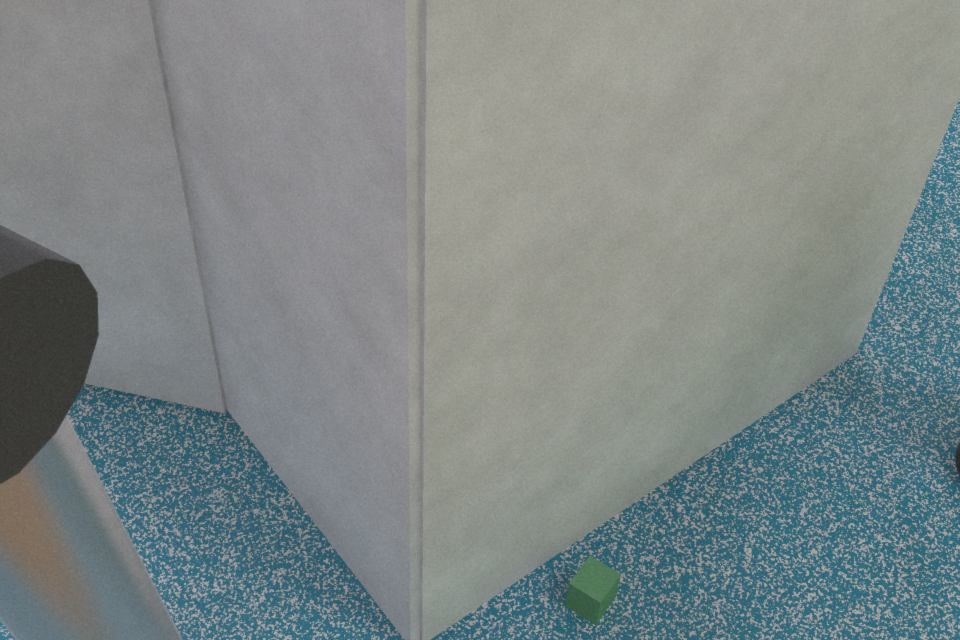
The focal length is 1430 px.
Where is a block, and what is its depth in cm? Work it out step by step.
Position in the image: (592, 590)
Edges: (577, 612), (607, 567)
Size in the image = √((607 − 577)² + (612 − 567)²) = 54 px
Physical size ≈ 4.0 cm
Depth = focal length × physical size / size in the image = 1430 × 4.0 / 54 = 105.9 cm
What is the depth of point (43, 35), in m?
0.83
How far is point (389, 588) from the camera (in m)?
0.97
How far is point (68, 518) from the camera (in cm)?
51.2
